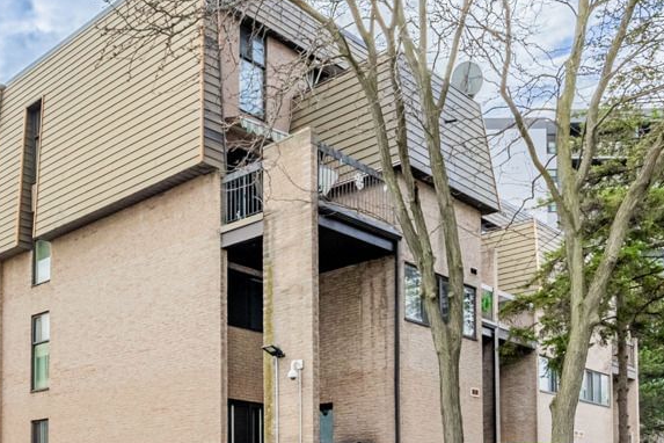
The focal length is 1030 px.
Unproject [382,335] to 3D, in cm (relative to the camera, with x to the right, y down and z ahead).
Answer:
(103, 233, 2094)

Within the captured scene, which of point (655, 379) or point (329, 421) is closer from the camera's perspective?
point (329, 421)

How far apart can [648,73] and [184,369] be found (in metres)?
10.2

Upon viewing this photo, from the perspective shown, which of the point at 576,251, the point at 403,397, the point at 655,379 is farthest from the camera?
the point at 655,379

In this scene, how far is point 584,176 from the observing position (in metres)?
17.9

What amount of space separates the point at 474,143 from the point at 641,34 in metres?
6.62

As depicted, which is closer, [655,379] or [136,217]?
[136,217]

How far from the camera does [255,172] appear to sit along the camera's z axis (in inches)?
766

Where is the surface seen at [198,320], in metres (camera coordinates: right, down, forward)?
(-2.57, 1.91, 19.66)

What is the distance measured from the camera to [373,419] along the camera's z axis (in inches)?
815

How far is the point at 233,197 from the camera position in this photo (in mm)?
19917

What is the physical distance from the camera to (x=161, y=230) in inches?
834

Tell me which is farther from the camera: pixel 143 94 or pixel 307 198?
pixel 143 94

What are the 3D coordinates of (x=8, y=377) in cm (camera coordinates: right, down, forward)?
(-816, 393, 2554)

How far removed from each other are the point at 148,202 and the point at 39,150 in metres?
5.00

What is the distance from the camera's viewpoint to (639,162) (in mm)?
20064

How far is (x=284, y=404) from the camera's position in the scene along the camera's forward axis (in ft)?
59.1

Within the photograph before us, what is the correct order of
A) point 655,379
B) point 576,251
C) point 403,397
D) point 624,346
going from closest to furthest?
1. point 576,251
2. point 403,397
3. point 624,346
4. point 655,379

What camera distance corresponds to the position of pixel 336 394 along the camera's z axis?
21.4 metres

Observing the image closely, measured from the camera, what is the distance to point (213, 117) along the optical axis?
20.0 m

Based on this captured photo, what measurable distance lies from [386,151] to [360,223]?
2522mm

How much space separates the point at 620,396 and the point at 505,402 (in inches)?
195

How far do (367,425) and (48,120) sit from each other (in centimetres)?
1094
